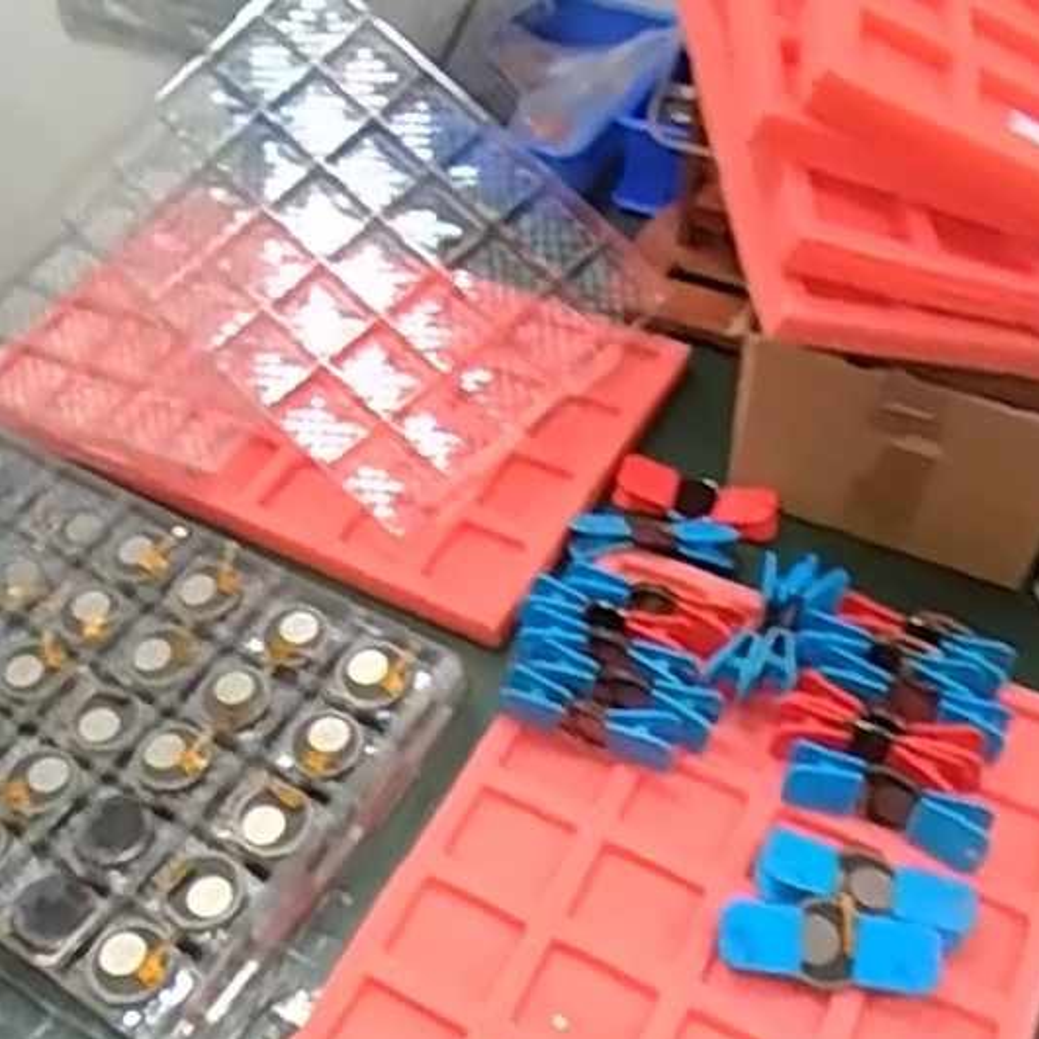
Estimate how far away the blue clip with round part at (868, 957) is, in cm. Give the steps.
Edges: (716, 934), (943, 963)
Physical size ~ 12.1 cm
Size in the image = sqrt((943 - 716)**2 + (963 - 934)**2) = 229 px
Focal length ~ 1300 px
Distance = focal length * physical size / size in the image = 1300 * 12.1 / 229 = 68.7 cm
